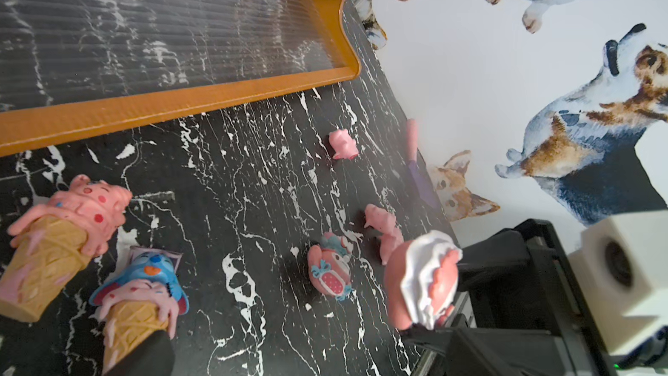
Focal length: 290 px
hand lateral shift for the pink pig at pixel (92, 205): left 12cm
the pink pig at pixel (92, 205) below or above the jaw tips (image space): above
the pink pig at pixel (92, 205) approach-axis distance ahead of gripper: 7cm
